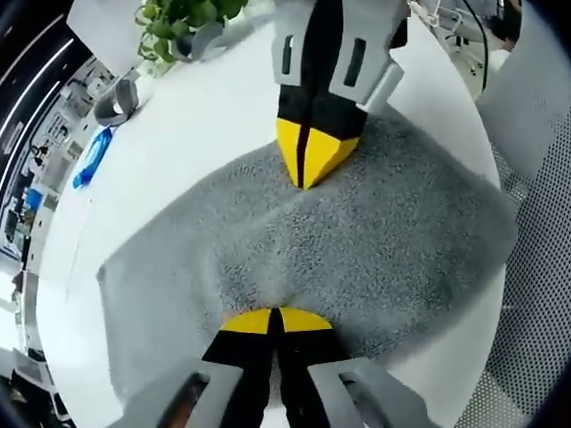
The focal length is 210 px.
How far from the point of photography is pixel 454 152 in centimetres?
12.6

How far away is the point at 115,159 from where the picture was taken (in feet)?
1.041

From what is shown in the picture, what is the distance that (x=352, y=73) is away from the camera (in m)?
0.082

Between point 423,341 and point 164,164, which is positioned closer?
point 423,341

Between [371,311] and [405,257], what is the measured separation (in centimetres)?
3.6

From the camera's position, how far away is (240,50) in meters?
0.330

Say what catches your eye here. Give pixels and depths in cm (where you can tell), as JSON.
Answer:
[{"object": "white table", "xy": [181, 179], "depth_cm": 20.2}, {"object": "grey towel", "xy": [400, 239], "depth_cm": 11.0}, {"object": "potted plant", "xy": [186, 4]}, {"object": "mesh chair", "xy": [561, 269]}, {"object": "grey tape roll", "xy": [121, 99], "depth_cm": 33.6}]

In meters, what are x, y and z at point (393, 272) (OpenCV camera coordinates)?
(0.060, 0.033, 0.104)

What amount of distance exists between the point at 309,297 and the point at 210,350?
6.4 cm

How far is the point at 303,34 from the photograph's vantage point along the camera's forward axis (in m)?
0.084

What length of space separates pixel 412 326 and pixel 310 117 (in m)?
0.131

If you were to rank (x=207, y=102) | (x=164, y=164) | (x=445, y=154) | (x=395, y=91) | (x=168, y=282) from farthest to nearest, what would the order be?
(x=207, y=102)
(x=164, y=164)
(x=395, y=91)
(x=168, y=282)
(x=445, y=154)

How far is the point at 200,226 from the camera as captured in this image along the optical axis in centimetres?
15.8

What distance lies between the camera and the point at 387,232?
0.375ft

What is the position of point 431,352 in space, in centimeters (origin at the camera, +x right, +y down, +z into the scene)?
(8.6, 8.1, 8.1)

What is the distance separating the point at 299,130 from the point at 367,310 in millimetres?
108

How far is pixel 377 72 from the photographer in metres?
0.072

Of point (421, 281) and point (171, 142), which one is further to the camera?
point (171, 142)
